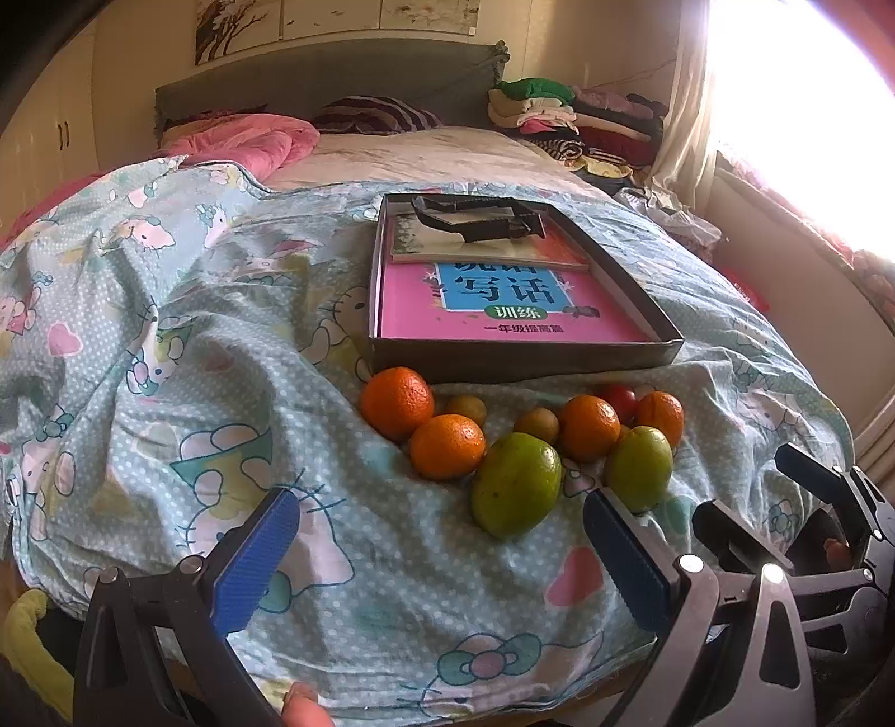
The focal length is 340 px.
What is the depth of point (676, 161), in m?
1.166
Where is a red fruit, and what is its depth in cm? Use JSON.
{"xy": [620, 395], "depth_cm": 20.8}
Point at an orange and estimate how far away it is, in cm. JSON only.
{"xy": [396, 400], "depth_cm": 17.4}
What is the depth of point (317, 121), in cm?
120.0
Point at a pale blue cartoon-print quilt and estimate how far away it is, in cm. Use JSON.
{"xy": [184, 316], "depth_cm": 23.7}
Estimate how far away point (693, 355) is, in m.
0.257
